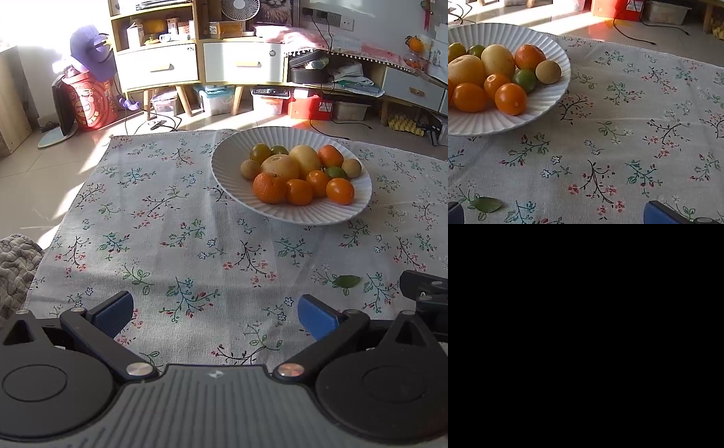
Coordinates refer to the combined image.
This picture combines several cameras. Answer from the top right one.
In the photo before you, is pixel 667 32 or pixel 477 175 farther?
pixel 667 32

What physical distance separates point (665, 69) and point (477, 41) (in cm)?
28.2

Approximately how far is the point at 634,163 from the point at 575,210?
8.5 centimetres

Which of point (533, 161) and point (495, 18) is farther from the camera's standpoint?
point (495, 18)

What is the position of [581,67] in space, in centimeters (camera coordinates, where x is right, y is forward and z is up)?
(-0.6, 39.9, 6.2)

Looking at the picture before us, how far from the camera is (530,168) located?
0.861 feet

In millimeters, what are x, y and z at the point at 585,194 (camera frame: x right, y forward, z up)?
(0, 254, -75)

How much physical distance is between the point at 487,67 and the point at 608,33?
3.042 ft

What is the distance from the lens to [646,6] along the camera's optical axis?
1265 mm

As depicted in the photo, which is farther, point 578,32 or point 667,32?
point 667,32

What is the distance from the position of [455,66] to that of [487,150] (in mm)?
104

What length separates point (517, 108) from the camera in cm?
26.6

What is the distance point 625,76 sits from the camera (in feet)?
1.316

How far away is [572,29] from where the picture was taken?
3.746ft

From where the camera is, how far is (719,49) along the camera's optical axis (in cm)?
127.0

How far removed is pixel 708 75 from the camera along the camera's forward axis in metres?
0.451

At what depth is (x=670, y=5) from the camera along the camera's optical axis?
1245 mm
